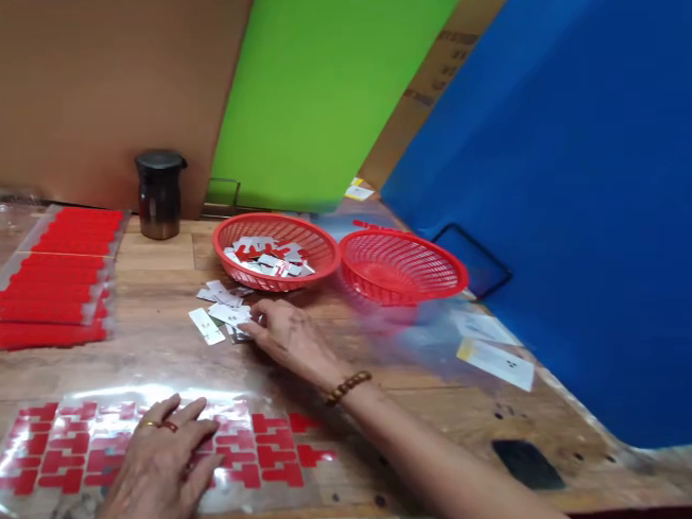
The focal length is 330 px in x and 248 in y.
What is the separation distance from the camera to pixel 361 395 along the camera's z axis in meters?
0.332

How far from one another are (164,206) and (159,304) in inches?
8.32

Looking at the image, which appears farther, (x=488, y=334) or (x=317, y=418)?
(x=488, y=334)

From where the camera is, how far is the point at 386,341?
1.716 ft

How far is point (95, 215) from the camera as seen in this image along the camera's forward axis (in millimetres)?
489

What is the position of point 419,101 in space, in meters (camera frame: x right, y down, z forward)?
(0.146, -0.441, 0.795)

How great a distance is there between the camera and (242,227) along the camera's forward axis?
0.543 meters

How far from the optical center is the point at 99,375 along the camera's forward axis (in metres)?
0.315

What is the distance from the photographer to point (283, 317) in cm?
37.3

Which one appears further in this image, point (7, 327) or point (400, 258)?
point (400, 258)

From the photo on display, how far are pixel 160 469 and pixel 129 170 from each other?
52.3cm

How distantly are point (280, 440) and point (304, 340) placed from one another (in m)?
0.135

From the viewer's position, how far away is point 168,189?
0.457 meters

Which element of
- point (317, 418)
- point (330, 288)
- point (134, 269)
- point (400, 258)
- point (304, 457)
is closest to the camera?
point (304, 457)

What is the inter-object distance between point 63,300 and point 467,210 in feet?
2.123

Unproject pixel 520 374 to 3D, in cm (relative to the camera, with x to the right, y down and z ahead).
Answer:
(19.4, 18.6, 57.0)

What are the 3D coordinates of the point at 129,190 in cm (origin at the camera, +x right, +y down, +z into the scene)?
(-37.0, -16.5, 50.7)

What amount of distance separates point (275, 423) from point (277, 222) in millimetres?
373

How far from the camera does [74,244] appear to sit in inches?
16.41

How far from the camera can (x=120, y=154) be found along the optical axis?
43.7 cm

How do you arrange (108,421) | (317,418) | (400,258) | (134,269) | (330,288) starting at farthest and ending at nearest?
(400,258) → (330,288) → (134,269) → (317,418) → (108,421)

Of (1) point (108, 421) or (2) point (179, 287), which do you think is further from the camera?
(2) point (179, 287)

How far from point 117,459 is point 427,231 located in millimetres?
672
